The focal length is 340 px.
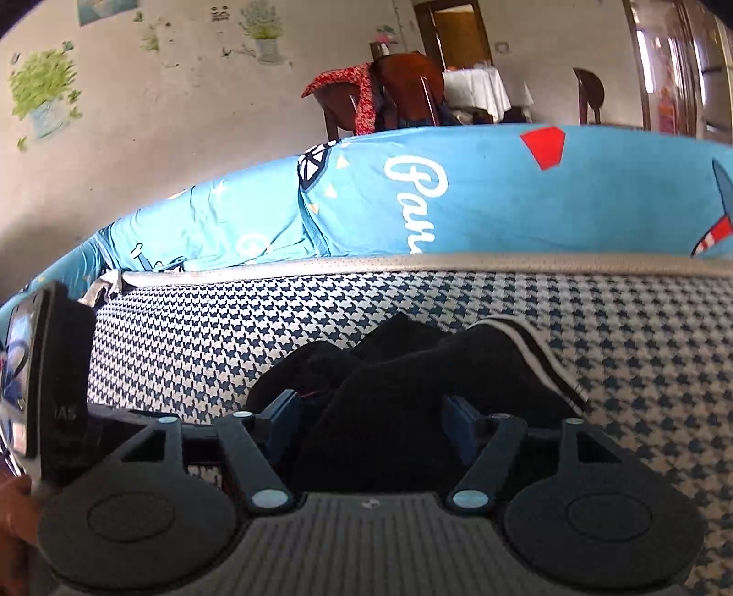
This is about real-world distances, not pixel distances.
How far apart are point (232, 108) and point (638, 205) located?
171.8cm

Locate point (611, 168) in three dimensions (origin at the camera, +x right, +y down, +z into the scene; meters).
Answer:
(0.300, -0.186, 0.313)

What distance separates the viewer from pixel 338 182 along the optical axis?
1.512 feet

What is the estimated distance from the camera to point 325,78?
1.33 m

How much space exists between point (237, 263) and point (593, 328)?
0.55 metres

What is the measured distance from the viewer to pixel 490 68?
138.6 centimetres

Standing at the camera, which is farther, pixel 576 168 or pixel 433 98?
pixel 433 98

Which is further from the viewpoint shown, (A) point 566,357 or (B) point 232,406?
(B) point 232,406

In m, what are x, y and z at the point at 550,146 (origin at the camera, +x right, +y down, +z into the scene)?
(0.224, -0.211, 0.339)

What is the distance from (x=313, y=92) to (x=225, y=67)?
493 mm

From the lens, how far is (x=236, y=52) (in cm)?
127.3

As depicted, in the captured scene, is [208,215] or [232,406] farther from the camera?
[208,215]

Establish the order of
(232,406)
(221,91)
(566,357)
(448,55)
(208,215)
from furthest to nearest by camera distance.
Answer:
(448,55)
(221,91)
(208,215)
(232,406)
(566,357)

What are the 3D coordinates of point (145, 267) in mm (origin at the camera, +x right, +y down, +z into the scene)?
(-552, -127, 706)

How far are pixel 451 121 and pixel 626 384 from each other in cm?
141.4

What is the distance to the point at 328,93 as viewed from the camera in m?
1.48

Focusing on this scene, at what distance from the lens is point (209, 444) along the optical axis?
79 millimetres

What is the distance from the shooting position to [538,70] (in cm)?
266.9

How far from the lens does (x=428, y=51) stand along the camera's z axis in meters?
3.00

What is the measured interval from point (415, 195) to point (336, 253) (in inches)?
5.82

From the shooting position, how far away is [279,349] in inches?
14.66

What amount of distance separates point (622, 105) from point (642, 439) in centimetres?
405.9

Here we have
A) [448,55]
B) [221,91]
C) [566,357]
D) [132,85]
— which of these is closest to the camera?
[566,357]
